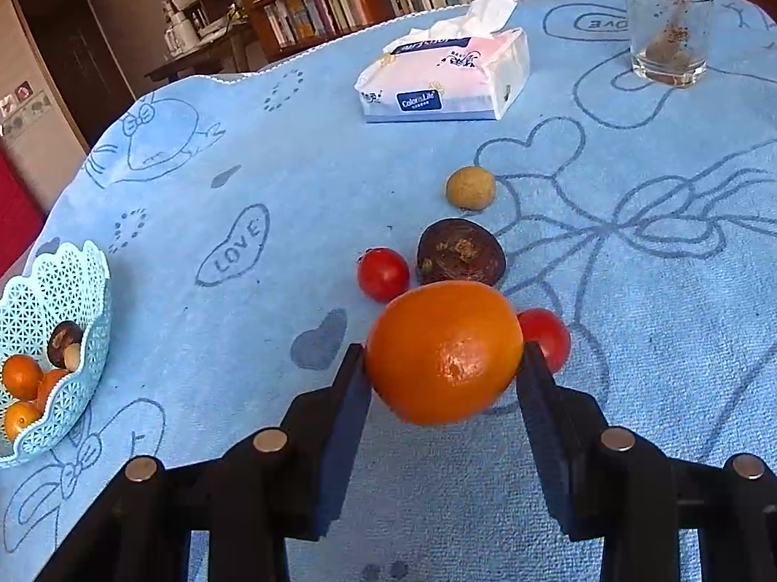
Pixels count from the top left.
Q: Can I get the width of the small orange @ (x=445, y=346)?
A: The small orange @ (x=445, y=346): about 3.9 cm.
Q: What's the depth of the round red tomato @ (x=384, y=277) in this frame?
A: Looks like 21.8 cm.
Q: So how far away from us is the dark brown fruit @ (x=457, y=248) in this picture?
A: That's 21.0 cm.
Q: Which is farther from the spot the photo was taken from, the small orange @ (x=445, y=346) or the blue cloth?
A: The blue cloth is the more distant one.
